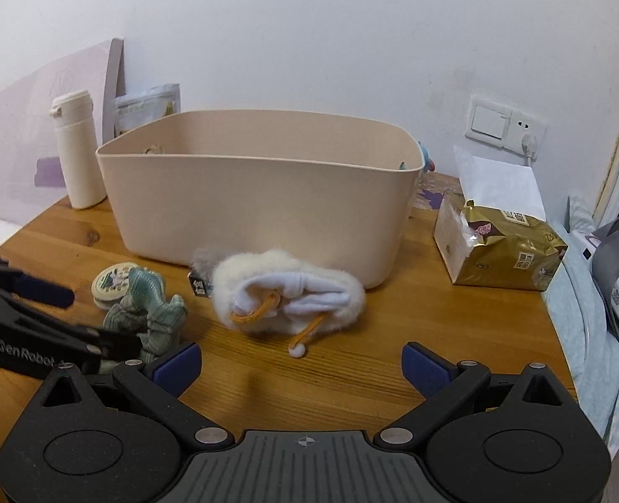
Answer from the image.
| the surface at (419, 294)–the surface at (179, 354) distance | 0.232 m |
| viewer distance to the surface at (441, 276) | 0.304 m |
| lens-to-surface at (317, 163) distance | 0.196 m |
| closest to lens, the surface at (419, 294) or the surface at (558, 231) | The surface at (419, 294) |
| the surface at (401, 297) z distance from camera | 0.274 m |
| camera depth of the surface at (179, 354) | 0.104 m |
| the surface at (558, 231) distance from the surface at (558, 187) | 0.249 m |
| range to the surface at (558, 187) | 0.526 m |
